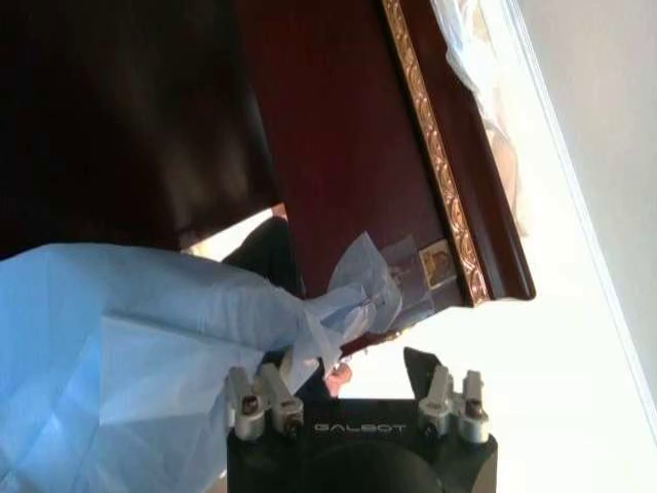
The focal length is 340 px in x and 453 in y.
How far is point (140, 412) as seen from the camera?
23.4 centimetres

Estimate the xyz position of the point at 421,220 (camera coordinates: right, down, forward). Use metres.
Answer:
(0.077, -0.019, 0.292)

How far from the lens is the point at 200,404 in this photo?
24.6 cm

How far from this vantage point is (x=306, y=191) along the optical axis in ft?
0.972

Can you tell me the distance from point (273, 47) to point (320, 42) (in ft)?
0.143

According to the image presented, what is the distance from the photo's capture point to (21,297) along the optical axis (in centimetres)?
25.6

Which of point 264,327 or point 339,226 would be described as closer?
point 264,327

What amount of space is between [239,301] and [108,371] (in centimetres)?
9.2

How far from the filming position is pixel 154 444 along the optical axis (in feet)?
0.811

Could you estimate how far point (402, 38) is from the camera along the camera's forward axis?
0.963 ft

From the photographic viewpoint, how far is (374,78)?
0.303m

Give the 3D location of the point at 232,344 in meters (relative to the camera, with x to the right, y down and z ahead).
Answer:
(-0.074, 0.053, 0.247)

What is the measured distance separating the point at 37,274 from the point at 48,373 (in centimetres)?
6.1

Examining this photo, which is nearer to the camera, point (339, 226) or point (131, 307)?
point (131, 307)

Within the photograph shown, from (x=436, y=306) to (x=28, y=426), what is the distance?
0.313 meters

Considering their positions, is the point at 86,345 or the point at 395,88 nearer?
the point at 86,345

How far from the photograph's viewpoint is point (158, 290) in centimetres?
25.8

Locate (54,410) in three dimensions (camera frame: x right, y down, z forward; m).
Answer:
(-0.197, 0.086, 0.235)

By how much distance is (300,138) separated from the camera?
30.0 centimetres

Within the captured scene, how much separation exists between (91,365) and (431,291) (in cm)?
26.3

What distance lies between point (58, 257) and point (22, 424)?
9.3 cm
